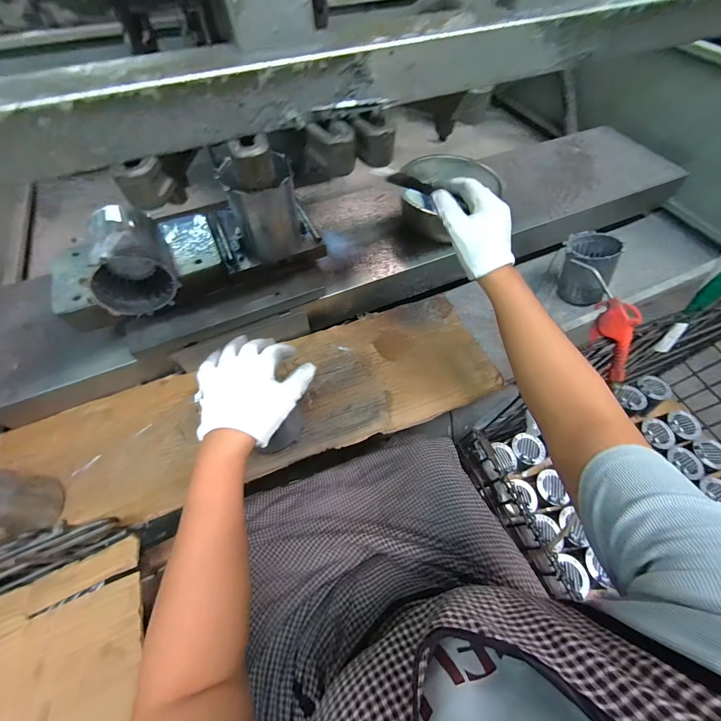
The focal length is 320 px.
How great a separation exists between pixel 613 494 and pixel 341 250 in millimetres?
522

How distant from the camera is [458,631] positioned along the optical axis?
0.221 meters

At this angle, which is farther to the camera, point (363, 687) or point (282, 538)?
point (282, 538)

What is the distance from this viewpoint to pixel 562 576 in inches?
25.77

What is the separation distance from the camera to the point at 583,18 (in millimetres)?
279

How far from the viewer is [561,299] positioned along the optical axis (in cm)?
71.9

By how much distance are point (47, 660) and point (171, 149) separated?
1.739 feet

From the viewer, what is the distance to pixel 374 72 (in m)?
0.248

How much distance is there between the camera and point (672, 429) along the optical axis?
0.953 metres

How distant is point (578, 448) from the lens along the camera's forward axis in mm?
337

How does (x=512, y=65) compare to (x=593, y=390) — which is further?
(x=593, y=390)

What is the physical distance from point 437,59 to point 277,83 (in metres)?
0.131

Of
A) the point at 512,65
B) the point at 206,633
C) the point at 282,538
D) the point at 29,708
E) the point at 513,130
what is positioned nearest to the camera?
the point at 206,633

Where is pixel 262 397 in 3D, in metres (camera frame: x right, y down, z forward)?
(-0.109, 0.042, 0.359)

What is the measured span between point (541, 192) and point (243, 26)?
0.677 m

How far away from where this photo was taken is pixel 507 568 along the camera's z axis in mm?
469

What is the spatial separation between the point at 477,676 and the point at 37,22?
78.1cm

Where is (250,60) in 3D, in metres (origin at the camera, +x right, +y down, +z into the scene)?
(-0.077, -0.210, 0.225)

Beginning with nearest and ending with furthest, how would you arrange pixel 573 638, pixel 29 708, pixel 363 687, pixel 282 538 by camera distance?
pixel 573 638
pixel 363 687
pixel 29 708
pixel 282 538

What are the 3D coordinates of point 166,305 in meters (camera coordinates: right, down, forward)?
(-0.273, -0.077, 0.453)

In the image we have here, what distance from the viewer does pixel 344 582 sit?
0.478m

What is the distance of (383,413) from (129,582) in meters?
0.374

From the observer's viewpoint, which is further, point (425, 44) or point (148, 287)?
point (148, 287)
